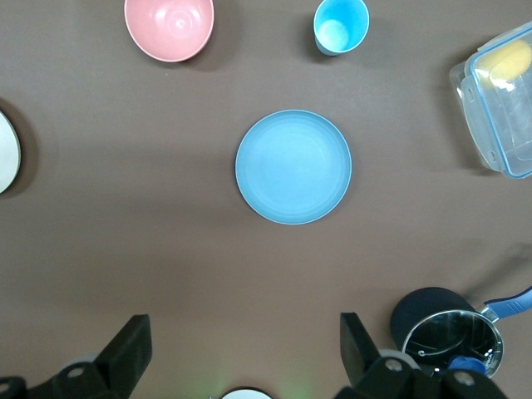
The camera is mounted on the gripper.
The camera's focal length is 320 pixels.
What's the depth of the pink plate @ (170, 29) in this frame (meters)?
Approximately 0.523 meters.

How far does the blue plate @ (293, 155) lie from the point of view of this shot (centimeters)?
Approximately 56.7 centimeters.

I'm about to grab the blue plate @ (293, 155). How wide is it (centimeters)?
Approximately 20.1 centimeters.

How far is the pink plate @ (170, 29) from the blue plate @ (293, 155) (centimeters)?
Approximately 29.0 centimeters.

